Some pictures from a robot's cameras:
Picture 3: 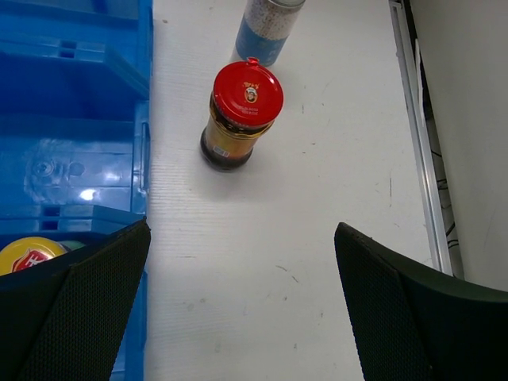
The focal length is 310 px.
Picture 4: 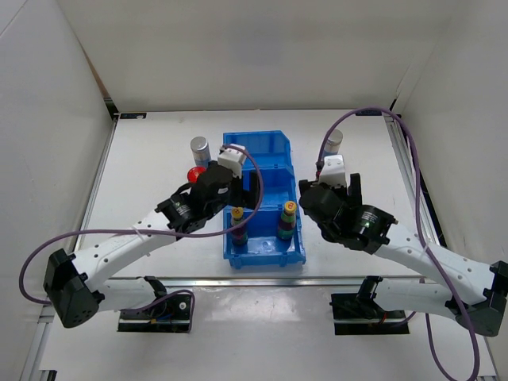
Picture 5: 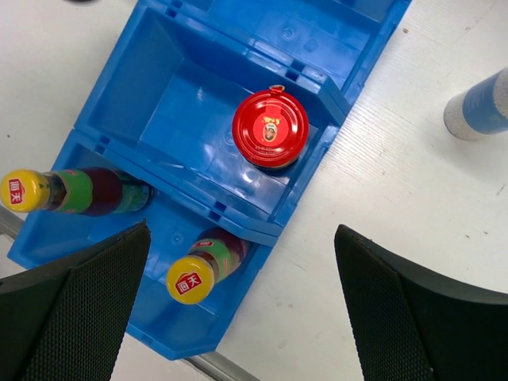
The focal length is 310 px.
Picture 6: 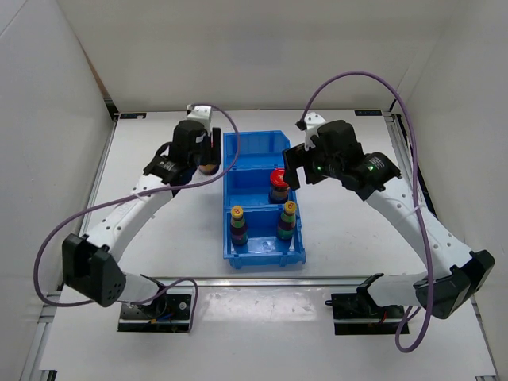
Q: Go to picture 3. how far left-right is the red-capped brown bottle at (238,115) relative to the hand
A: Roughly 0.008 metres to the left for the red-capped brown bottle at (238,115).
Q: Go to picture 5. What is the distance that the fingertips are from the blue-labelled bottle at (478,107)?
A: Around 0.311 metres, I'd say.
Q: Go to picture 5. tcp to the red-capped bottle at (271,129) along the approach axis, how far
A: Approximately 0.129 metres.
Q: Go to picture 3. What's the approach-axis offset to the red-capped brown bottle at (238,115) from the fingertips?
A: 0.145 metres forward.
